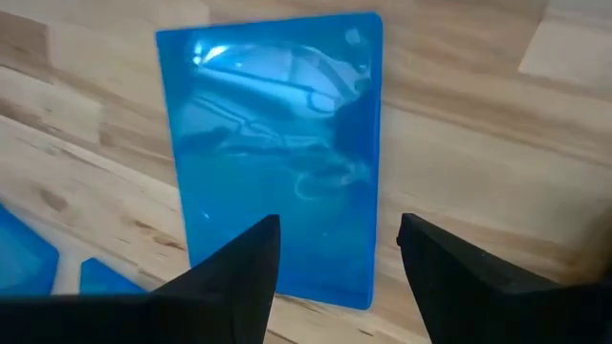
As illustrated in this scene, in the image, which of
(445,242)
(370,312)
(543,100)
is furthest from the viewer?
(370,312)

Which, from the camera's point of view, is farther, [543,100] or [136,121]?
[136,121]

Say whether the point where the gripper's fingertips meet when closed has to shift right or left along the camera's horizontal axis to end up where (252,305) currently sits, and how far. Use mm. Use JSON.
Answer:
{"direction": "left", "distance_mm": 24}

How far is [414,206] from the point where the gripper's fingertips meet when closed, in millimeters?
88

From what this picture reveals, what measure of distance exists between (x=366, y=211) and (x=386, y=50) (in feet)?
0.303

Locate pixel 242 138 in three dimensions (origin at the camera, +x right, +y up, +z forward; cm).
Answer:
(-4.4, 2.3, 19.9)

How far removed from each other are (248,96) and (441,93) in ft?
0.364

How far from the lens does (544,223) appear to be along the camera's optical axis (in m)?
0.162

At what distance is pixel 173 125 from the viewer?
0.216m

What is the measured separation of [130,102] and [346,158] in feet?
0.543

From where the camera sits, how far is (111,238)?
0.896 feet

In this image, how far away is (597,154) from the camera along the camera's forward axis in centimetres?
14.7

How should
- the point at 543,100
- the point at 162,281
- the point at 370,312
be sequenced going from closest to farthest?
the point at 543,100 → the point at 370,312 → the point at 162,281

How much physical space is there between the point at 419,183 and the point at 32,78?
0.310 m

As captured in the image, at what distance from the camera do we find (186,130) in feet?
0.699

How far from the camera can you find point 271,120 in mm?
189

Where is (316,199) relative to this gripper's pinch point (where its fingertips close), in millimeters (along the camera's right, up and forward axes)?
(-7, 2, 85)

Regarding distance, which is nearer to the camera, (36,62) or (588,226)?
(588,226)

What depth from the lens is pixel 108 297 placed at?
0.113ft

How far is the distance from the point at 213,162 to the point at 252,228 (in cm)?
13.3

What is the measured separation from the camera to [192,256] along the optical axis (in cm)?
24.5

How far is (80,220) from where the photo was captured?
0.280 metres

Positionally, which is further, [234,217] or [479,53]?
[234,217]

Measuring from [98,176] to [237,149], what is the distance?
143mm

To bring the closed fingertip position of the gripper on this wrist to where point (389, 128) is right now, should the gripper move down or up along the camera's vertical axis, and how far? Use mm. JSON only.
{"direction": "up", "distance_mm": 44}

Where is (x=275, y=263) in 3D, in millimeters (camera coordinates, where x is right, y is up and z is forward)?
(-11, -28, 95)

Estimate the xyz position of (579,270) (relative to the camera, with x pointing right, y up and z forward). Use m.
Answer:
(0.144, -0.053, 0.164)
